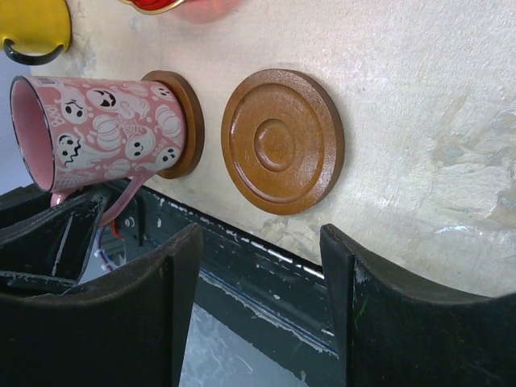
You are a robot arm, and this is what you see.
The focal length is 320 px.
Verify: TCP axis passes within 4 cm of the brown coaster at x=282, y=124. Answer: Yes.
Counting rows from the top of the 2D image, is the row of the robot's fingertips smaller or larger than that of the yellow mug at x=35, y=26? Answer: The row number is larger for the robot's fingertips.
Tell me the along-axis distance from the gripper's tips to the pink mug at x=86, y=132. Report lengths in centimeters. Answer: 9.8 cm ahead.
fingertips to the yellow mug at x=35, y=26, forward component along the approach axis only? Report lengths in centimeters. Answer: Roughly 32.3 cm ahead of the tips.
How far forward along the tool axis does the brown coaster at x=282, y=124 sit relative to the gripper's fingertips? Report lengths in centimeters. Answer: Around 10.8 cm to go.
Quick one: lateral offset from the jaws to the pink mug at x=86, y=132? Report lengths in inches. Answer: 5.0 in left, approximately.
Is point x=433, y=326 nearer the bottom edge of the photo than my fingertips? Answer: Yes.
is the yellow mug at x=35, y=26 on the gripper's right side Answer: No.
